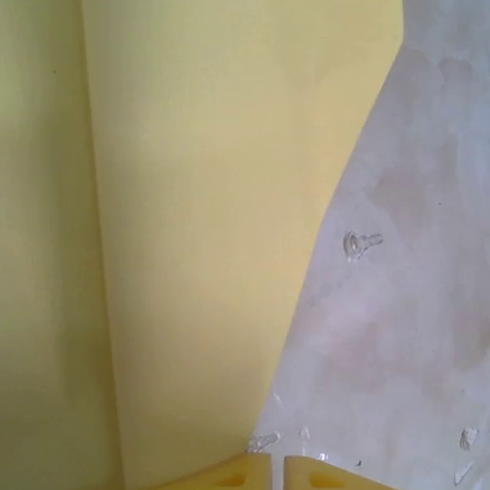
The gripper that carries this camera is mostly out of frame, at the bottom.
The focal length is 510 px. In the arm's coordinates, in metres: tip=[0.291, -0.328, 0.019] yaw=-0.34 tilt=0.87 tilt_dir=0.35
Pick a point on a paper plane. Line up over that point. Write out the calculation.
Paper plane: pixel (193, 214)
Where the gripper would land: (256, 472)
Offset right in the image ≈ -0.016 m
Offset up in the image ≈ 0.047 m
Image right, in the arm's axes = (cos(yaw), sin(yaw)) = (cos(-0.34), sin(-0.34)) = (0.943, -0.333)
Image up, in the arm's axes = (-sin(yaw), cos(yaw)) = (0.333, 0.943)
Move = offset right × image right + offset up × image up = -0.016 × (0.943, -0.333) + 0.047 × (0.333, 0.943) = (0.001, 0.050) m
Goal = tip + move = (0.291, -0.328) + (0.001, 0.050) = (0.292, -0.278) m
Length of the move = √(0.001² + 0.050²) = 0.050 m
Lined up to begin with (within 0.02 m)? 0.050 ≥ 0.02, so no
